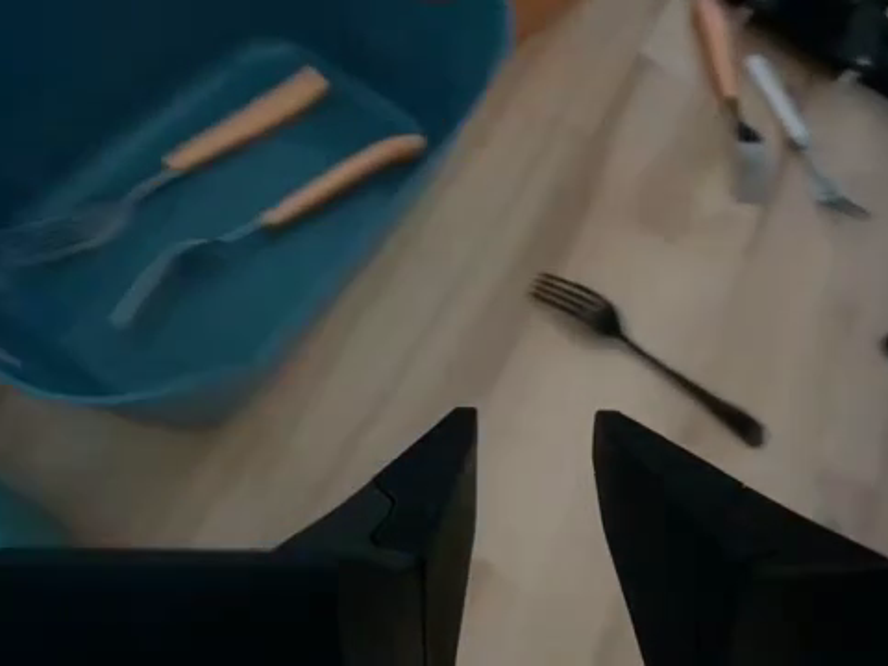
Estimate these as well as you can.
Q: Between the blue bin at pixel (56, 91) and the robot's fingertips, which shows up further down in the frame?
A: the robot's fingertips
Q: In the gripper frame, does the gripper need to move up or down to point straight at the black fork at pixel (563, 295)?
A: down
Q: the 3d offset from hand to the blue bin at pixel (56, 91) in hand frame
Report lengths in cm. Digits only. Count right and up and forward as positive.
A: (-22.3, +7.0, +21.6)
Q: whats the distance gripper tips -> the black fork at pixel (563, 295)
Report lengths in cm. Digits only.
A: 26.8
